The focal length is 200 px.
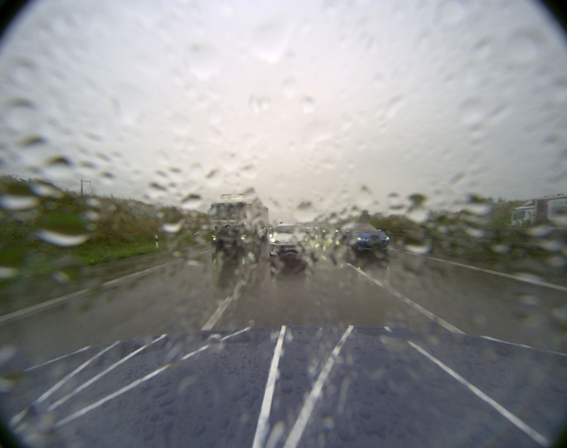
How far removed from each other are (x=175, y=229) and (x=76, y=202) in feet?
27.2

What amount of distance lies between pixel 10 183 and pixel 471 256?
981 inches

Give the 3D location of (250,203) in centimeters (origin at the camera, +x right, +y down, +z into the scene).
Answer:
(-242, -159, 1396)

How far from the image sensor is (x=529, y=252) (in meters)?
5.86

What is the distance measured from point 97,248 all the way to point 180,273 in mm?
9803

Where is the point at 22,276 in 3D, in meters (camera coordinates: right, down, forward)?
(-9.18, 1.77, 6.98)

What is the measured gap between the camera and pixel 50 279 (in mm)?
7409

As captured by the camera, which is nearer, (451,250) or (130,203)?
(451,250)

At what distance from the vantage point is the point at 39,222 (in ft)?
38.8

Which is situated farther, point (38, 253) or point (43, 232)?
point (43, 232)

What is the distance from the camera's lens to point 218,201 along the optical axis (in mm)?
13132

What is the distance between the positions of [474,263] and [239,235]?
37.0 ft

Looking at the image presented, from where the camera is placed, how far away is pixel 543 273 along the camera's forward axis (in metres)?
5.52

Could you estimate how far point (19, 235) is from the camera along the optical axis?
9864mm

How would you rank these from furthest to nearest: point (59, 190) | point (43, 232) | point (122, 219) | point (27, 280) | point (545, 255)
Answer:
point (122, 219), point (59, 190), point (43, 232), point (27, 280), point (545, 255)

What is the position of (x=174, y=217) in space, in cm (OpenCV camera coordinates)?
(-1458, -110, 2621)

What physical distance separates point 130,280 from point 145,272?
3.52 feet

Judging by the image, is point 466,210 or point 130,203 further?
point 466,210

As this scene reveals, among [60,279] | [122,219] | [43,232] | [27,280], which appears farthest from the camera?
[122,219]

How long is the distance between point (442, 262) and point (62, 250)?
62.0ft

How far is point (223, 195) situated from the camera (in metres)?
15.6

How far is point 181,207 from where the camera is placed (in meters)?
33.6

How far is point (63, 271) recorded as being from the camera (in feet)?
26.0
